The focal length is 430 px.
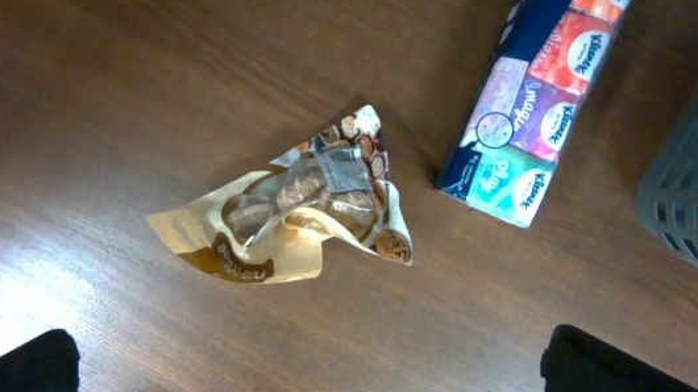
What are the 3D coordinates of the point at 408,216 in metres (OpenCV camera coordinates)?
(0.053, 0.019, 0.388)

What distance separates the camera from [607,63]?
376 mm

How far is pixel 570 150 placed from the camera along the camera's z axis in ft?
1.25

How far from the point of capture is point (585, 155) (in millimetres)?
381

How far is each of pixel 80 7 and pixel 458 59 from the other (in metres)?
0.35

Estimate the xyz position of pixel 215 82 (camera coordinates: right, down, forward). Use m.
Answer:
(-0.122, -0.104, 0.385)

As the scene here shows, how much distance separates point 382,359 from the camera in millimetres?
398

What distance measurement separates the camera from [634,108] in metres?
0.38

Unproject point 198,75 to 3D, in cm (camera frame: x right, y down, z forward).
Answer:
(-13.8, -11.0, 38.5)

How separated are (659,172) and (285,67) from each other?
1.072 ft

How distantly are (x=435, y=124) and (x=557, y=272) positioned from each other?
17.2 cm

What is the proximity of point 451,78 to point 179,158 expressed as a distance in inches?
10.06

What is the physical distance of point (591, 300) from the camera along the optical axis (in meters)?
0.39

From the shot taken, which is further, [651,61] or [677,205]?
[651,61]

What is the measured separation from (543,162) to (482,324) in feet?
0.52

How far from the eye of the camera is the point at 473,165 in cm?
32.9

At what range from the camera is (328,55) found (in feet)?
1.25

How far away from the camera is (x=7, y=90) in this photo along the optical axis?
1.284 ft

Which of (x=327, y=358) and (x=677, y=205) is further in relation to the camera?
(x=327, y=358)

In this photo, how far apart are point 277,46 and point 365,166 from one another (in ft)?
0.44
